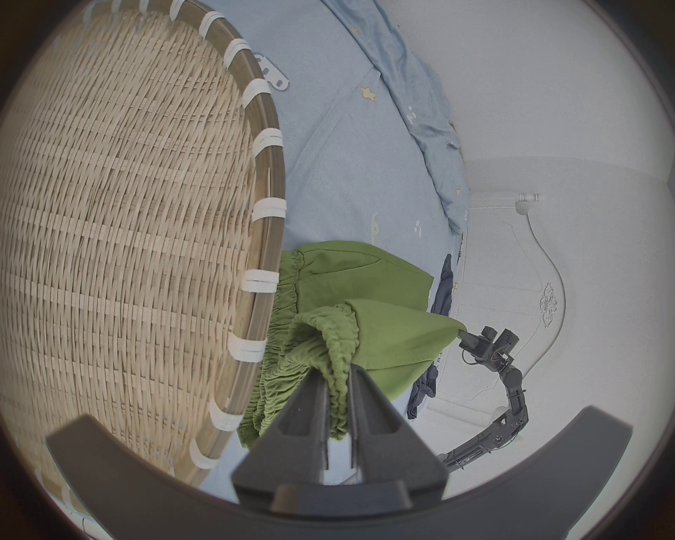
Q1. Measure pixel (301,254) to pixel (405,171), straight line.
1: 0.621 meters
2: 0.320 meters
A1. 2

Q2. Please tell me the depth of pixel (332,114) as seen from the camera.
1: 0.376 meters
2: 0.185 meters
3: 0.264 meters
A2. 2

Q3. Camera distance of pixel (309,121)?
1: 0.164 meters
2: 0.099 meters
3: 0.060 meters
A3. 1

Q4. How far off is pixel (405,206) from whoever took this picture?
1: 0.353 meters
2: 0.239 meters
A4. 1

Q5. Verify: pixel (405,171) has smaller depth from the camera than pixel (284,271).
1: No
2: Yes
A5. 1

Q6. Range to pixel (380,132)?
1: 0.120 meters
2: 0.081 meters
3: 0.267 meters
4: 0.179 meters
A6. 3

Q7. Give the depth of pixel (301,254) relative to the camera.
1: 0.537 meters
2: 0.962 meters
3: 0.168 meters
4: 0.300 meters
A7. 3

